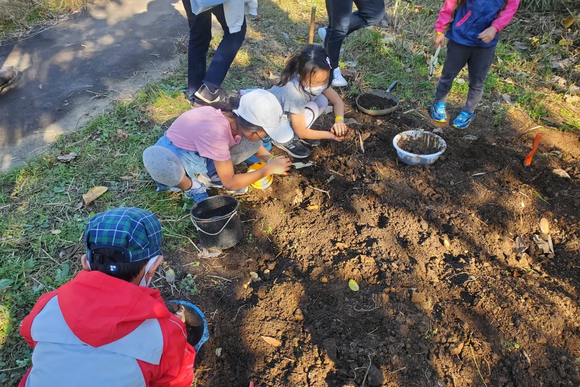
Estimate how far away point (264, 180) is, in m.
3.240
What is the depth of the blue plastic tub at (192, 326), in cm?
218.0
